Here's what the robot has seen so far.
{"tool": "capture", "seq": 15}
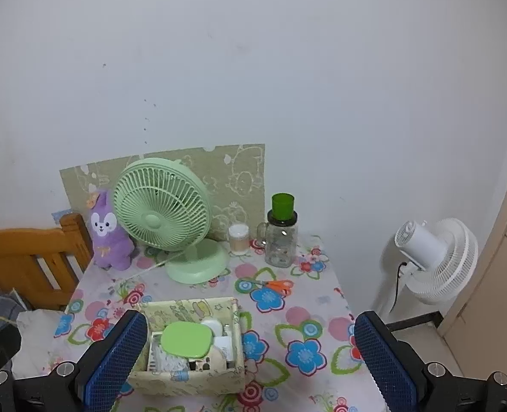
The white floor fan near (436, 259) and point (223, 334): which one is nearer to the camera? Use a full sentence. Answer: Of the white floor fan near (436, 259) and point (223, 334), the camera is closer to point (223, 334).
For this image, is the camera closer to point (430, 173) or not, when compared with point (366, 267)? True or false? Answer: True.
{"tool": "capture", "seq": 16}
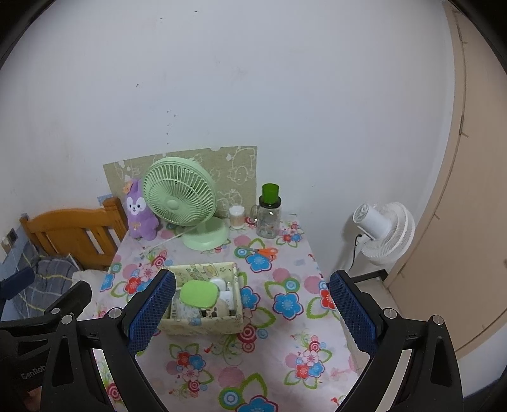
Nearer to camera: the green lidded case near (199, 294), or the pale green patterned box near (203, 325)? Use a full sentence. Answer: Measured from the camera, the closer of the green lidded case near (199, 294) and the pale green patterned box near (203, 325) is the pale green patterned box.
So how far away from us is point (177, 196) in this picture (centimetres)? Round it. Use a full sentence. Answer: From where the picture was taken, point (177, 196) is about 45 cm away.
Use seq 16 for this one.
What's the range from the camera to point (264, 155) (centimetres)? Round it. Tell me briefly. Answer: The distance between the lens and point (264, 155) is 65 cm.
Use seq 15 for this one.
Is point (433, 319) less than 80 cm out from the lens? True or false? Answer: False.
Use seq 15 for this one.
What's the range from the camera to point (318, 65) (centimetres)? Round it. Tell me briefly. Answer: The image puts point (318, 65) at a depth of 57 cm.
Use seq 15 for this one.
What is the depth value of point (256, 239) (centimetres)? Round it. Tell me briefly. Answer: The distance between the lens and point (256, 239) is 78 cm.
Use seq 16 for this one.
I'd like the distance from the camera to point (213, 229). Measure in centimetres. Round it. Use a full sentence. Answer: From where the picture was taken, point (213, 229) is about 68 cm away.
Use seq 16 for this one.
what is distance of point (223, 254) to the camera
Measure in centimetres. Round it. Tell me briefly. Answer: The camera is separated from point (223, 254) by 62 cm.
